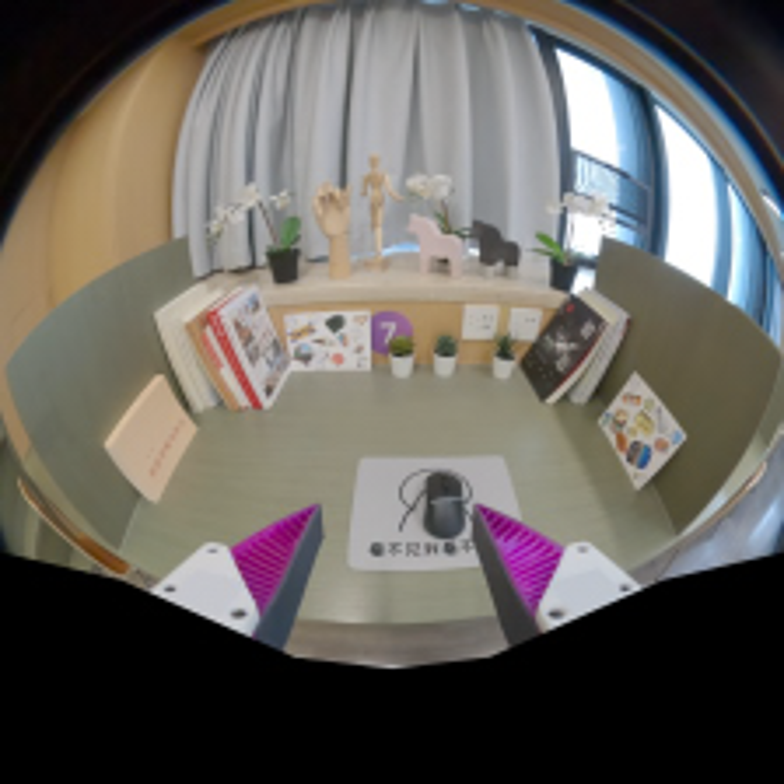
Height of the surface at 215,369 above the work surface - 110 mm
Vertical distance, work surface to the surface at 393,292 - 188 mm
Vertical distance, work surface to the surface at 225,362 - 120 mm
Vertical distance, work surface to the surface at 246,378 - 83 mm
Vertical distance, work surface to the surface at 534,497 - 0 mm
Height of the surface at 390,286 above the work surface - 202 mm
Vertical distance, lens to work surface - 402 mm
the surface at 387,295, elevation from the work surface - 181 mm
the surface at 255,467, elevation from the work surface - 0 mm
